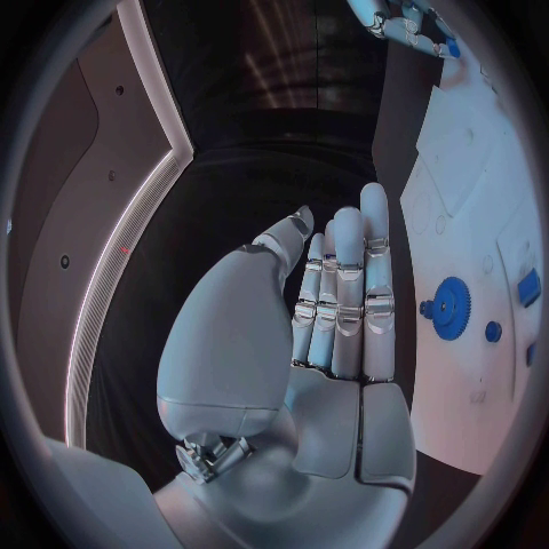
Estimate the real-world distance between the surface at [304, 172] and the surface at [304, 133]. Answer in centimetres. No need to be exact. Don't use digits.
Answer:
Thirty-one centimetres.
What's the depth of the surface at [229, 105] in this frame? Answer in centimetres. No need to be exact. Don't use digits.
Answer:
Ninety-one centimetres.
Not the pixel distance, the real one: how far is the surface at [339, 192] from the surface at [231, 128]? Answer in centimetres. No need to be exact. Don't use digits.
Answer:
Ninety-nine centimetres.
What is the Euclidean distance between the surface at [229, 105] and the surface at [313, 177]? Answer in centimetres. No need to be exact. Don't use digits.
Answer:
Eighty-four centimetres.
